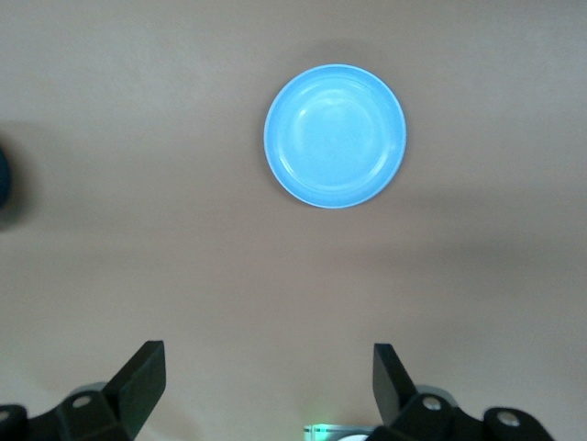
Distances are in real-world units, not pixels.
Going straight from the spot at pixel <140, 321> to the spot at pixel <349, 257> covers 383 mm.
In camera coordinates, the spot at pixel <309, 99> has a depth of 501 mm.
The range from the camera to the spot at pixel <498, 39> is 475 mm.
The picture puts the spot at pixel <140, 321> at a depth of 624 mm.
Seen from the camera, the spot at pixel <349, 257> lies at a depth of 569 mm.
